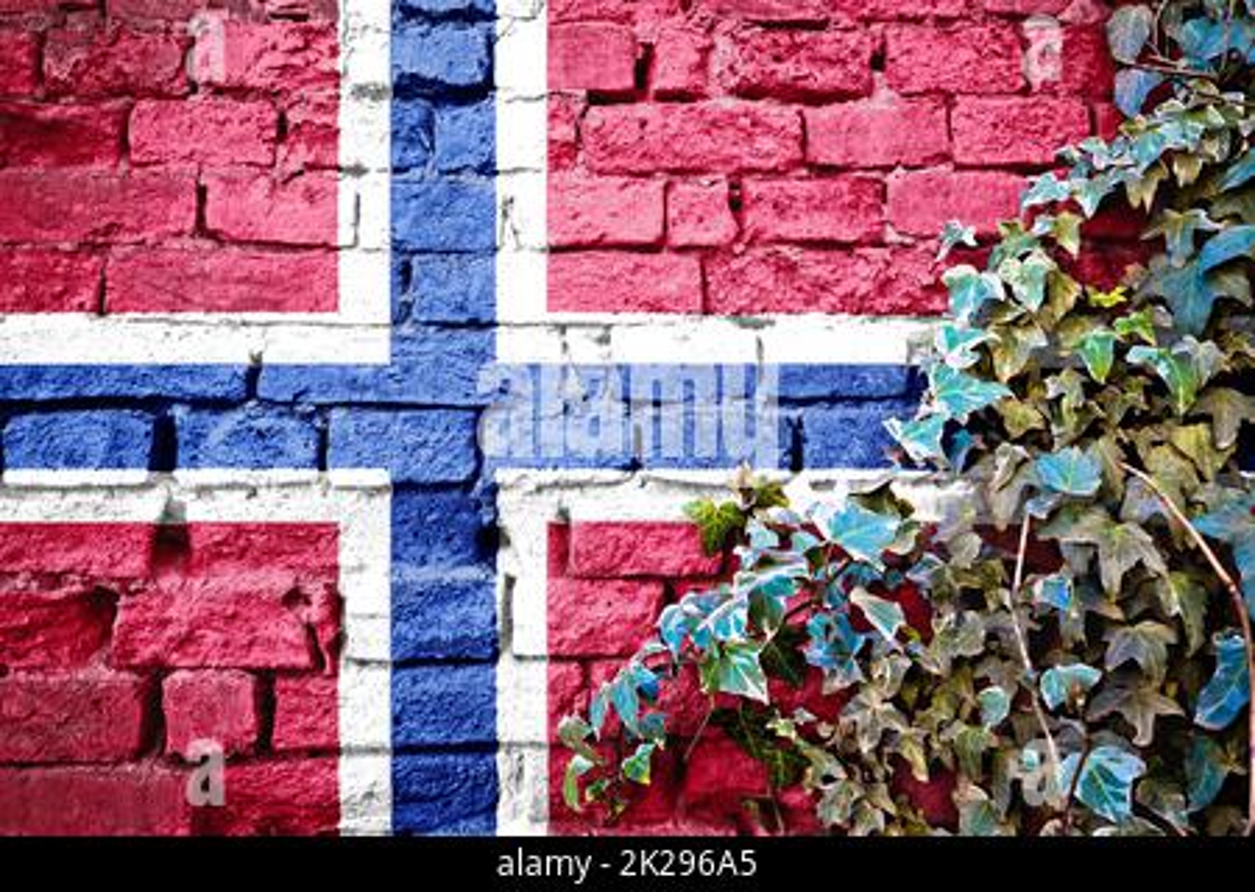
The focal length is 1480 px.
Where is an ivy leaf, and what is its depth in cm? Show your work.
Position in the image: (1108, 544)
Edge pixels: (1055, 519), (1167, 572)
Size in pixels = √((1167 - 1055)² + (572 - 519)²) = 124 px
Actual size ≈ 11.6 cm
Distance from the camera = focal length × actual size / size in pixels = 1480 × 11.6 / 124 = 138.5 cm
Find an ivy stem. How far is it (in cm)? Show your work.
Position in the image: (1024, 645)
Edge pixels: (1024, 514), (1055, 776)
Size in pixels = √((1055 - 1024)² + (776 - 514)²) = 264 px
Actual size ≈ 25.0 cm
Distance from the camera = focal length × actual size / size in pixels = 1480 × 25.0 / 264 = 140.2 cm
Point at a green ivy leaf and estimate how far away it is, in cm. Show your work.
Position in the image: (1225, 684)
Edge pixels: (1214, 728), (1236, 634)
Size in pixels = √((1236 - 1214)² + (728 - 634)²) = 97 px
Actual size ≈ 9.1 cm
Distance from the camera = focal length × actual size / size in pixels = 1480 × 9.1 / 97 = 138.8 cm
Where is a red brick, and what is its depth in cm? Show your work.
Position in the image: (824, 282)
Edge pixels: (709, 282), (932, 282)
Size in pixels = 932 - 709 = 223 px
Actual size ≈ 22.1 cm
Distance from the camera = focal length × actual size / size in pixels = 1480 × 22.1 / 223 = 146.7 cm
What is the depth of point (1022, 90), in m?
1.469
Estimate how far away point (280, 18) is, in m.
1.455
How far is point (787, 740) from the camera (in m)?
1.452
